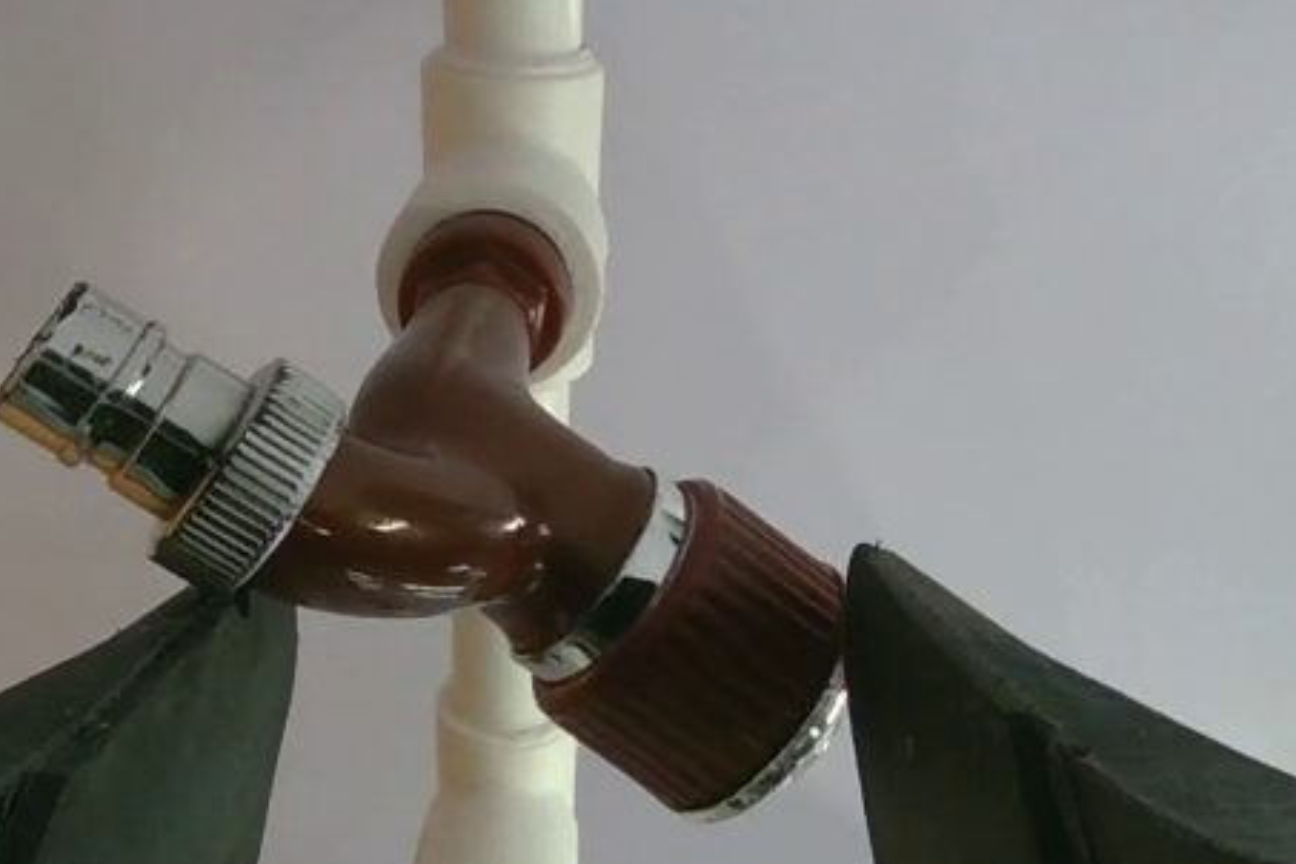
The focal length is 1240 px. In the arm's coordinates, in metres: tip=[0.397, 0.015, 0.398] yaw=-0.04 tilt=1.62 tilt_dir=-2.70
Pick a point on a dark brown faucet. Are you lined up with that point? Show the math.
Dark brown faucet: pixel (490, 502)
Where the gripper would land if lowered straight down: (565, 560)
Offset right in the image ≈ 0.011 m (as if seen from straight overhead; perspective puts the point's pixel left of the landing spot)
Offset up in the image ≈ -0.014 m (as if seen from straight overhead; perspective puts the point's pixel above the landing spot)
Image right, in the arm's axes = (cos(yaw), sin(yaw)) = (cos(-0.04), sin(-0.04)) = (0.999, -0.040)
Image up, in the arm's axes = (-sin(yaw), cos(yaw)) = (0.040, 0.999)
Move = offset right × image right + offset up × image up = 0.011 × (0.999, -0.040) + (-0.014) × (0.040, 0.999) = (0.010, -0.014) m
Target = tip + move = (0.397, 0.015) + (0.010, -0.014) = (0.407, 0.001) m
Length of the move = √(0.010² + (-0.014)²) = 0.017 m
Lined up (within 0.02 m)? 0.017 < 0.02, so yes
